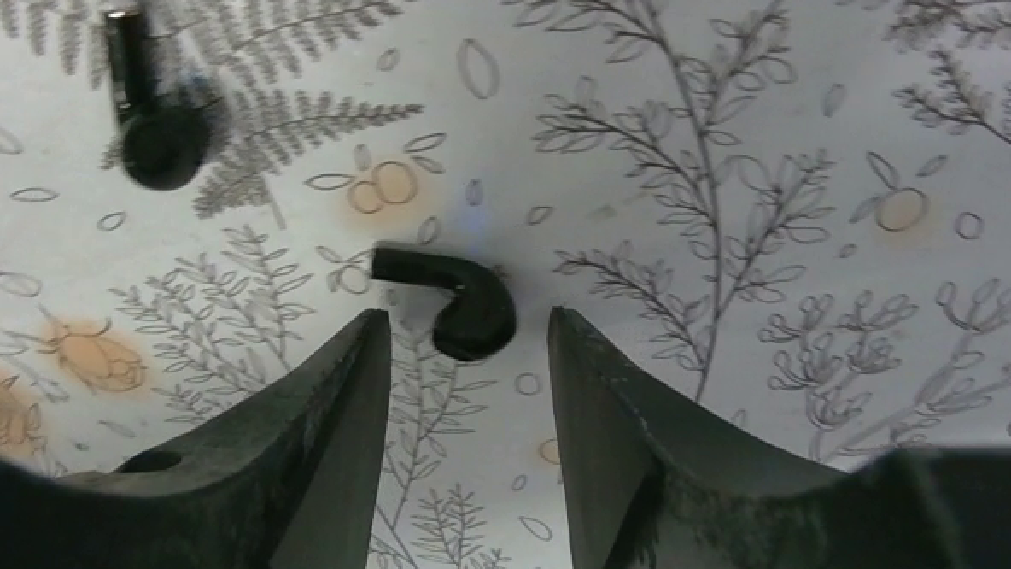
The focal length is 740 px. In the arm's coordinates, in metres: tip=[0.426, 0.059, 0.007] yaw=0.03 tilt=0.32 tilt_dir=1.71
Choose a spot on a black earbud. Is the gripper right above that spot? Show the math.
Black earbud: pixel (472, 323)
Where the gripper would land: (467, 324)
Gap right in the image ~ 0.001 m
Gap up in the image ~ 0.001 m
Image right, in the arm's axes = (cos(yaw), sin(yaw)) = (cos(0.03), sin(0.03)) = (1.000, 0.030)
Image up, in the arm's axes = (-sin(yaw), cos(yaw)) = (-0.030, 1.000)
Move = gap right * image right + gap up * image up = 0.001 * (1.000, 0.030) + 0.001 * (-0.030, 1.000) = (0.001, 0.001) m
New position = tip + move = (0.426, 0.059) + (0.001, 0.001) = (0.427, 0.060) m
Distance to move = sqrt(0.001**2 + 0.001**2) = 0.001 m
Lined up (within 0.02 m)? 0.001 < 0.02, so yes
